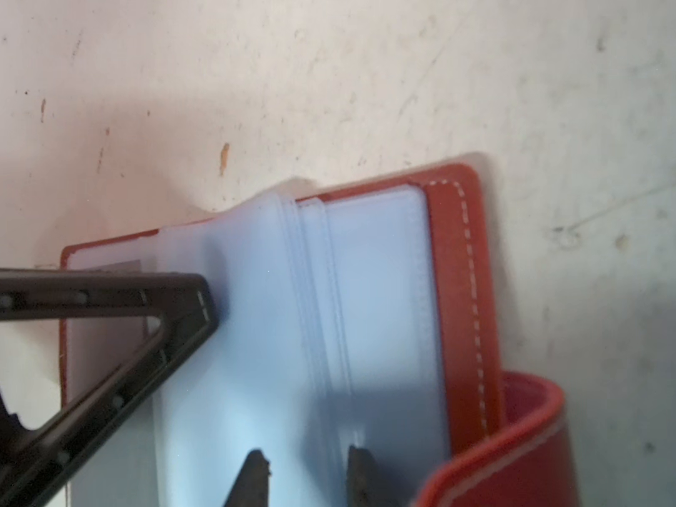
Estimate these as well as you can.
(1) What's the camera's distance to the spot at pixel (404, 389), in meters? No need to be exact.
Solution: Estimated at 0.10 meters.
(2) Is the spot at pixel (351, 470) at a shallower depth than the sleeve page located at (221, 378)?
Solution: Yep
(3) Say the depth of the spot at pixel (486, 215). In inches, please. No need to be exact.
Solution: It's about 4 inches away.
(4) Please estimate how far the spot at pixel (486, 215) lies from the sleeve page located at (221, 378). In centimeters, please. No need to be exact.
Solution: It comes to 8 centimeters.
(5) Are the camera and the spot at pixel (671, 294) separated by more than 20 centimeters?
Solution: Nope
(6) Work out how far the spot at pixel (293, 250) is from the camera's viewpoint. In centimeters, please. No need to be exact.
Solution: About 11 centimeters.
